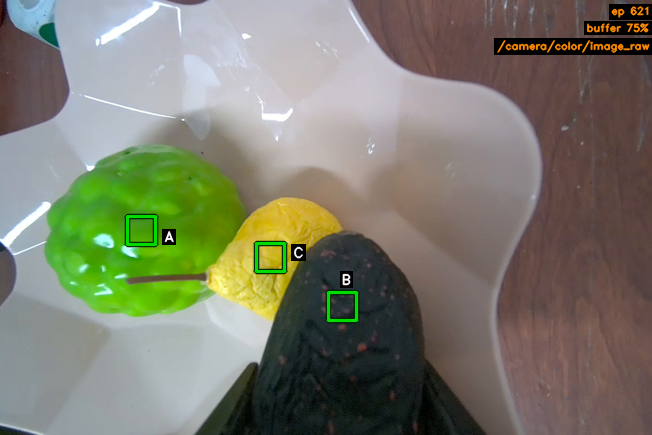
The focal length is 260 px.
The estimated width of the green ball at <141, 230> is 6.4 cm.
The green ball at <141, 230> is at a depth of 9.5 cm.
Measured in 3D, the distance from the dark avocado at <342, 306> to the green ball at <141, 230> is 7.9 cm.
